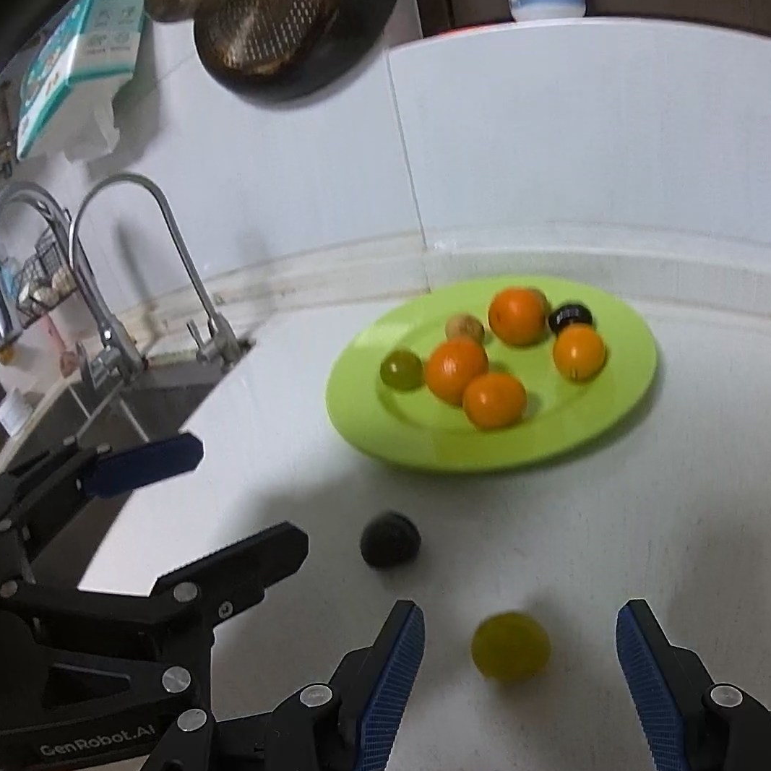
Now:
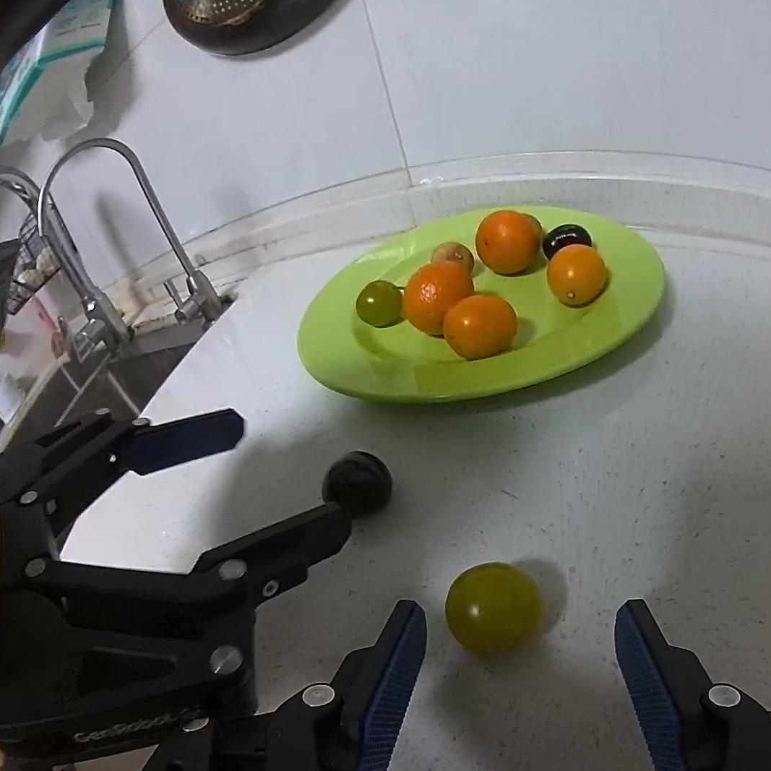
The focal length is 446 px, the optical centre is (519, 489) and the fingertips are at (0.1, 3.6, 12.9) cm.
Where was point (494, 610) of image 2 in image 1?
[511, 648]
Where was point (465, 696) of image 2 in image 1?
[484, 718]
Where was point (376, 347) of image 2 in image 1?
[398, 411]
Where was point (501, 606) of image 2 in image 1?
[516, 646]
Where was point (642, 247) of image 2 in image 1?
[638, 324]
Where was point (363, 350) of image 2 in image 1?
[386, 414]
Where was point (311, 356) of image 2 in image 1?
[338, 416]
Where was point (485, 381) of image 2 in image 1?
[497, 454]
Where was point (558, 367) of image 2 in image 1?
[562, 442]
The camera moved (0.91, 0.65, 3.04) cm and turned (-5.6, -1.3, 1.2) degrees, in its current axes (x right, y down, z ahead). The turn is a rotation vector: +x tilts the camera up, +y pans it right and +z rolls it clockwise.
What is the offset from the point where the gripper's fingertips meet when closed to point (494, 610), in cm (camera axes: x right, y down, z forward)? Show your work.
Same point in image 1: (511, 648)
Lens distortion: small
With the camera's turn undone = (511, 648) rotated by (5.6, 1.3, -1.2) degrees = (524, 600)
Shift in x = 524 - 494 = 30 px
Pixels from centre = 524 - 519 = 5 px
Depth = (focal length * move right - pixels from centre * move ahead) / shift = (446 * 0.91 - 5 * 3.04) / 30 = (405.86 - 15.2) / 30 = 390.66 / 30 = 13.0 cm
Right of the camera = (x - centre x) * depth / focal length = (494 - 519) * 13.0 / 446 = -0.7 cm
Down from the camera = (y - centre y) * depth / focal length = (610 - 489) * 13.0 / 446 = 3.5 cm
Offset = (right, down, depth) - fingertips = (-0.7, 3.5, 13.0) - (0.1, 3.6, 12.9) = (-0.8, -0.1, 0.1) cm
Between the fingers? yes
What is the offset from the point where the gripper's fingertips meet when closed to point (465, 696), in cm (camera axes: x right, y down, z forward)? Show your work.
Same point in image 1: (484, 718)
Lens distortion: large, but it mostly cancels out here
With the camera's turn undone = (484, 718) rotated by (5.6, 1.3, -1.2) degrees = (500, 666)
Shift in x = 500 - 465 = 35 px
Pixels from centre = 500 - 519 = -19 px
Depth = (focal length * move right - pixels from centre * move ahead) / shift = (446 * 0.91 - (-19) * 3.04) / 35 = (405.86 - (-57.76)) / 35 = 463.62 / 35 = 13.2 cm
Right of the camera: about -1.8 cm
Down from the camera: about 6.6 cm
Offset = (right, down, depth) - fingertips = (-1.8, 6.6, 13.2) - (0.1, 3.6, 12.9) = (-1.9, 3.0, 0.3) cm
Between the fingers? no
